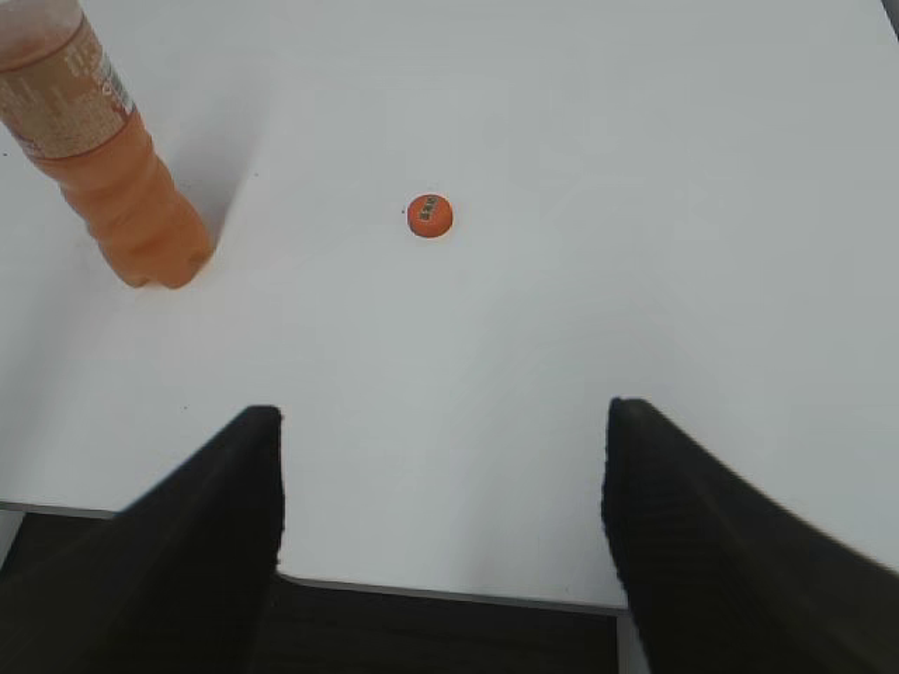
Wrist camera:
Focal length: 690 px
Q: If each half of the frame held a separate inventory, which half's inventory, right or left, would be missing the bottle seen at (99,156)?
A: right
Q: If I crop a thin strip at a time from the right side, which of the cap seen at (431,214) or the bottle seen at (99,156) stays in the picture longer?
A: the bottle
